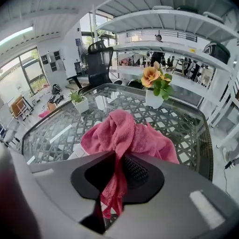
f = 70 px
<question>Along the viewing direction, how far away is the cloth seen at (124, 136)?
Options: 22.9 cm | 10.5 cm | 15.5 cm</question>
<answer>10.5 cm</answer>
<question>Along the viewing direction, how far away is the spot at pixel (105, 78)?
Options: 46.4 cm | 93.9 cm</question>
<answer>93.9 cm</answer>
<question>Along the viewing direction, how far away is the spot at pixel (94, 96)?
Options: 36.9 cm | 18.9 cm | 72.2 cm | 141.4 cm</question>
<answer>36.9 cm</answer>
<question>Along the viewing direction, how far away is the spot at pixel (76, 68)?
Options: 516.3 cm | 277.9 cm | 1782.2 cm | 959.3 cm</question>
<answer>277.9 cm</answer>
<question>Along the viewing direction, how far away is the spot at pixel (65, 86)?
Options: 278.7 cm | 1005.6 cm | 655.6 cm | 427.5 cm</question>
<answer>278.7 cm</answer>
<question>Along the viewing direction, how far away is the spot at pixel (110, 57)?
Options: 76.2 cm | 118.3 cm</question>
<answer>76.2 cm</answer>
